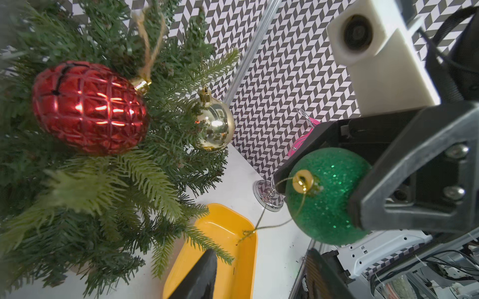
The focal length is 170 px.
Input: I need to line up with the tree. How far sideways? Round it. Say it as you would aloud.
Output: Left: seven centimetres
Input: the move, not forward, that aims the claw at the gold cap? Round it. Say it as you would aloud.
Output: Right: three centimetres / up: three centimetres
Input: Advance the TCP 2 centimetres along its approach direction: would it remain short of the tree?
Output: Yes
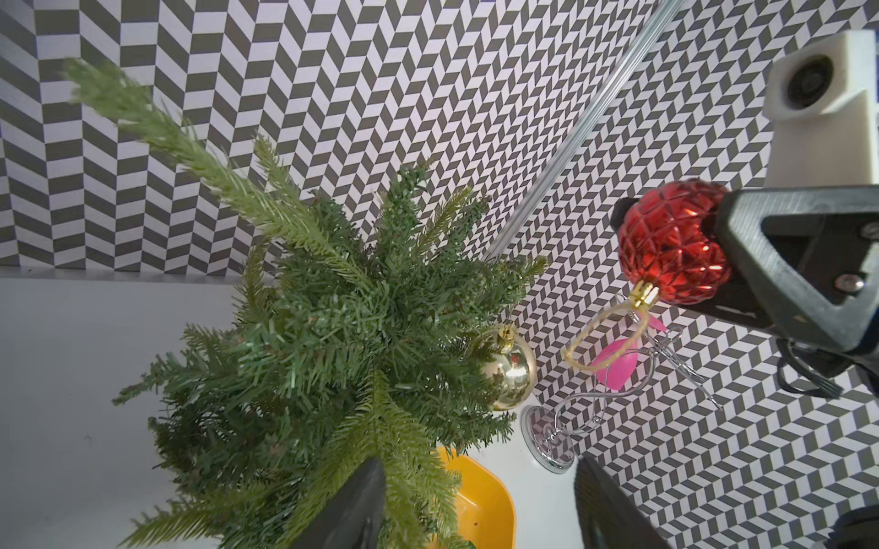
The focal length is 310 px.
Input: I need to line up with the red patterned ornament at pixel (671,247). How far sideways? Round it. Say it as you would aloud.
Output: Right: nine centimetres
Input: Advance the TCP 10 centimetres along its approach direction: would it remain short of the red patterned ornament at pixel (671,247)?
Output: No
